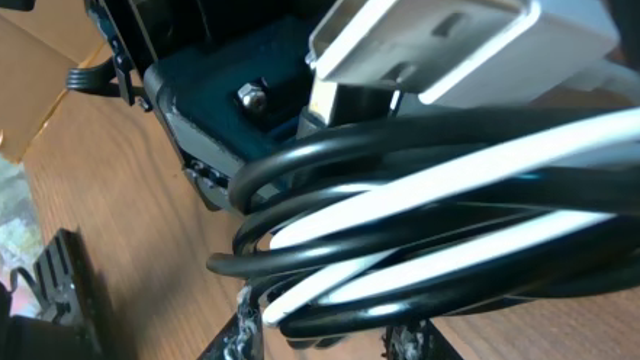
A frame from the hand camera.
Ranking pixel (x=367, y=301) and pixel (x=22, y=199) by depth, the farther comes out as pixel (x=22, y=199).
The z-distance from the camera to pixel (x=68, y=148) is 723 millimeters.
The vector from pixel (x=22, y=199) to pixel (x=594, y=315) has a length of 979 millimeters.
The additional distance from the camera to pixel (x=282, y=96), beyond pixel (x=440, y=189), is 55 millimeters.
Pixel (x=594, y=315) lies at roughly 228 millimeters from the camera.
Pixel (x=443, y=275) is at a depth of 75 millimeters.
